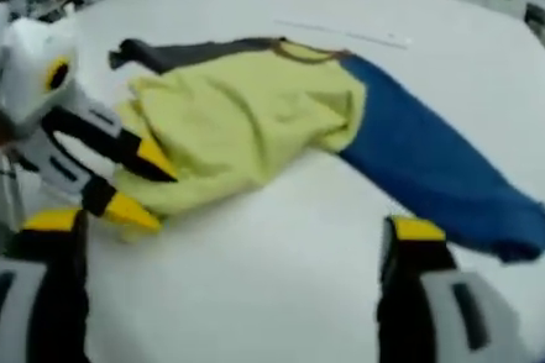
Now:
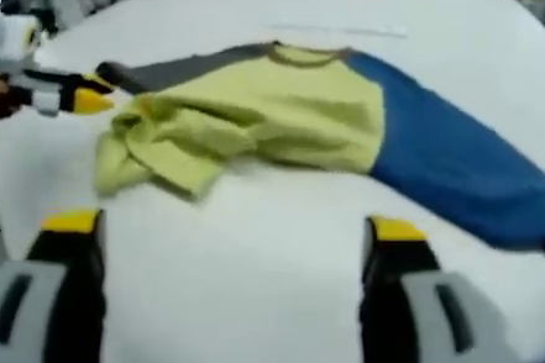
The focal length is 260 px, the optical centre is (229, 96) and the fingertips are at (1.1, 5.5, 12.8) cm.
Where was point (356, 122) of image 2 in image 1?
[337, 117]
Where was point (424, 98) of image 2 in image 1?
[405, 102]
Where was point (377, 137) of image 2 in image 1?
[354, 132]
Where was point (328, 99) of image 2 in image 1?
[317, 94]
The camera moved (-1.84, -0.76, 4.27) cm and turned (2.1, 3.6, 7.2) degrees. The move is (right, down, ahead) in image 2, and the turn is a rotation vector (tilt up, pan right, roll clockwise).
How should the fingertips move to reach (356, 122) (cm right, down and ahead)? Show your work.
Same point in image 1: (337, 117)
Lens distortion: too large to triangulate
Depth by eye ≈ 21.4 cm
Right of the camera ≈ 11.5 cm
Down from the camera ≈ 2.4 cm
Offset = (right, down, depth) - fingertips = (11.5, 2.4, 21.4) - (1.1, 5.5, 12.8) = (10.4, -3.1, 8.6) cm
If I closed now, would that point be between the fingertips? no
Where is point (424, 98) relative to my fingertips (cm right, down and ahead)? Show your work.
Same point in image 1: (405, 102)
Lens distortion: too large to triangulate
Depth by eye ≈ 22.8 cm
Right of the camera ≈ 21.6 cm
Down from the camera ≈ 0.2 cm
Offset = (right, down, depth) - fingertips = (21.6, 0.2, 22.8) - (1.1, 5.5, 12.8) = (20.5, -5.3, 10.0) cm
If I closed now, would that point be between the fingertips? no
